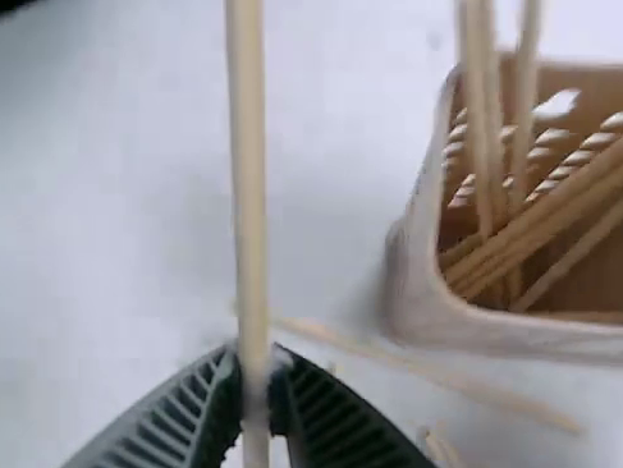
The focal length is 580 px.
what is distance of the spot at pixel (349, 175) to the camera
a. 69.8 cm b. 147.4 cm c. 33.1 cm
c
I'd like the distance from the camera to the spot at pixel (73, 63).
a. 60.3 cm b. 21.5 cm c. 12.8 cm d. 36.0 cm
d
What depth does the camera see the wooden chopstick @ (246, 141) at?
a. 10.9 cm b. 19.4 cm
a
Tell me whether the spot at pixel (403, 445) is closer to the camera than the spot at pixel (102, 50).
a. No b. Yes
b
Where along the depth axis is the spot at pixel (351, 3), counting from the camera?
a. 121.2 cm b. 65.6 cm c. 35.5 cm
c
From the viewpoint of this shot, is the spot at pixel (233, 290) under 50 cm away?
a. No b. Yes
b
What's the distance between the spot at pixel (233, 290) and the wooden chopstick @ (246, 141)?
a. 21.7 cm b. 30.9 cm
a
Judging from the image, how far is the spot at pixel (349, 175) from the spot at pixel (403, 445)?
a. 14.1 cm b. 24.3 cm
b
